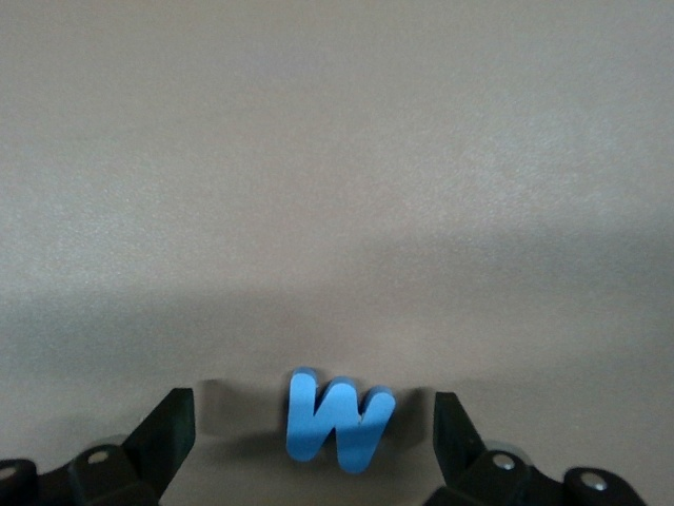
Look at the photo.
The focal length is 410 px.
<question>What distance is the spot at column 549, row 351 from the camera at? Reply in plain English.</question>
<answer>Around 155mm.</answer>
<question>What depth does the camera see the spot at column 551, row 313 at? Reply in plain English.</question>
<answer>Roughly 155mm.</answer>
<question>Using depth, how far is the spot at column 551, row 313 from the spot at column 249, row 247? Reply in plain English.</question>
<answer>Estimated: 117mm.</answer>
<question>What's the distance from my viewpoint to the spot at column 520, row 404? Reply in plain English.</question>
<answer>Roughly 155mm.</answer>
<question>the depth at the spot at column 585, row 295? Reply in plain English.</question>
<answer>It's roughly 155mm from the lens.</answer>
